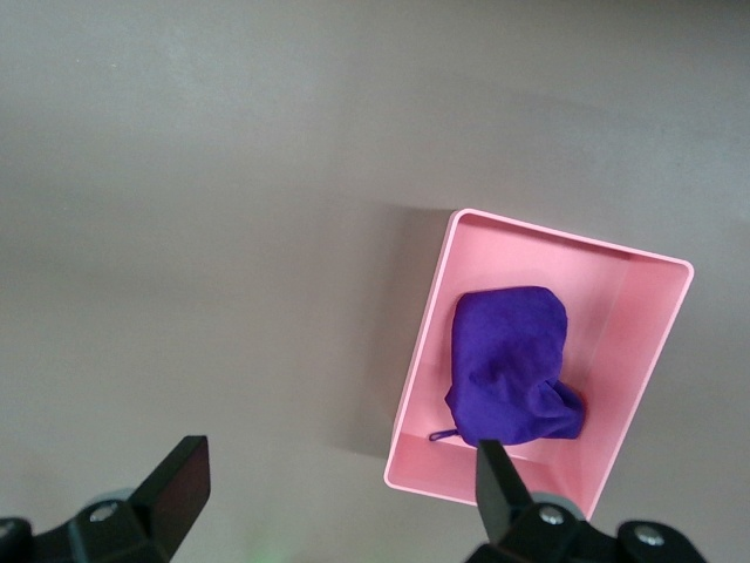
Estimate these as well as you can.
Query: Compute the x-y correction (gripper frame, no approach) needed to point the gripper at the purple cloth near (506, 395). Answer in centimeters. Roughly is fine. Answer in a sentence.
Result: To center the purple cloth near (506, 395) on the tool axis, the gripper moves 17cm to the right and 12cm down.
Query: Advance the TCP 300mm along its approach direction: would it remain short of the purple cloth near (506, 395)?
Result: Yes.
